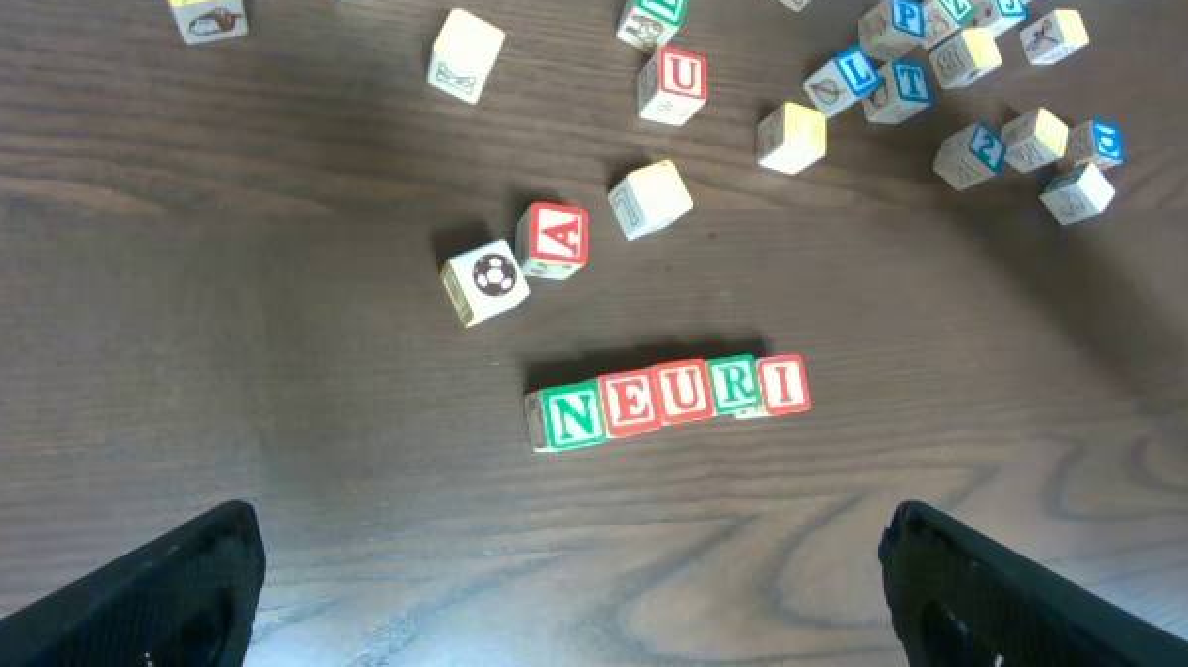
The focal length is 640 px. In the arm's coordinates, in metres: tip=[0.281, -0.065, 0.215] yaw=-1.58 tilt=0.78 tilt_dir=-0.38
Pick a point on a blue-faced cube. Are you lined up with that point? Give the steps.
Blue-faced cube: at (898, 101)
Spot straight below the gripper: (404, 500)
Gap right in the image ≈ 0.302 m
Gap up in the image ≈ 0.257 m
Image right, in the arm's axes = (cos(yaw), sin(yaw)) = (cos(-1.58), sin(-1.58)) = (-0.009, -1.000)
Image up, in the arm's axes = (-sin(yaw), cos(yaw)) = (1.000, -0.009)
Move = gap right × image right + gap up × image up = 0.302 × (-0.009, -1.000) + 0.257 × (1.000, -0.009) = (0.254, -0.304) m
New position = tip + move = (0.281, -0.065) + (0.254, -0.304) = (0.535, -0.369) m
Length of the move = √(0.254² + (-0.304)²) = 0.396 m
Lined up (within 0.02 m)? 0.396 ≥ 0.02, so no
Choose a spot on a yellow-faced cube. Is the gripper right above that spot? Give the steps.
Yellow-faced cube: at (792, 127)
Spot straight below the gripper: (404, 500)
Gap right in the image ≈ 0.209 m
Gap up in the image ≈ 0.217 m
Image right, in the arm's axes = (cos(yaw), sin(yaw)) = (cos(-1.58), sin(-1.58)) = (-0.009, -1.000)
Image up, in the arm's axes = (-sin(yaw), cos(yaw)) = (1.000, -0.009)
Move = gap right × image right + gap up × image up = 0.209 × (-0.009, -1.000) + 0.217 × (1.000, -0.009) = (0.215, -0.211) m
New position = tip + move = (0.281, -0.065) + (0.215, -0.211) = (0.496, -0.276) m
Length of the move = √(0.215² + (-0.211)²) = 0.301 m
Lined up (within 0.02 m)? 0.301 ≥ 0.02, so no
